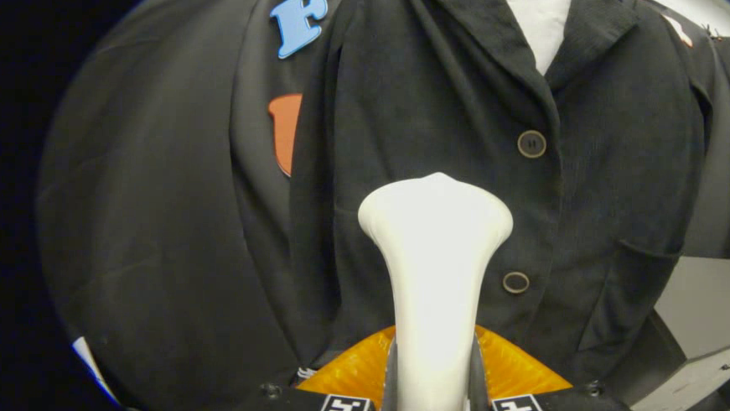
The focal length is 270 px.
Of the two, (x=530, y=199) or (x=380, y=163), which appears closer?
(x=530, y=199)

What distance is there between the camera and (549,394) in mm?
47

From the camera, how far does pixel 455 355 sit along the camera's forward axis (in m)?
0.09

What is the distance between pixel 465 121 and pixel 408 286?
0.15 metres

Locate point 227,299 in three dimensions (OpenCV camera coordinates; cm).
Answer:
(-52.5, 36.2, 82.4)

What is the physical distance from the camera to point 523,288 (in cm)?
17.8

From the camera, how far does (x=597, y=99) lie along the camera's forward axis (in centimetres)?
14.1

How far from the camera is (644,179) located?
136 mm

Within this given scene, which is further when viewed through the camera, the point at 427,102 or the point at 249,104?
the point at 249,104

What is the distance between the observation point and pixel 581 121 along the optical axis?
0.15 meters

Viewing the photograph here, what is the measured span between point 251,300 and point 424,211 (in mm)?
963

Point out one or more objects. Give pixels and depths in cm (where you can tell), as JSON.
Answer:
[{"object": "cabinet", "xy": [712, 335]}, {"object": "steamer", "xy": [432, 309], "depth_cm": 10.8}, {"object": "jacket", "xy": [439, 125], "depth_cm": 19.8}, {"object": "wall cloth", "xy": [147, 208]}]

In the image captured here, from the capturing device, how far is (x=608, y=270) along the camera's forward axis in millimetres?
154

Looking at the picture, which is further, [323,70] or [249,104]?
[249,104]

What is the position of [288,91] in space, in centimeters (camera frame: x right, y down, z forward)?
(-25.0, -38.0, 71.6)

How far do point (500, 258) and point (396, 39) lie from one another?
0.784 feet

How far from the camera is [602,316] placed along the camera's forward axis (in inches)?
6.04
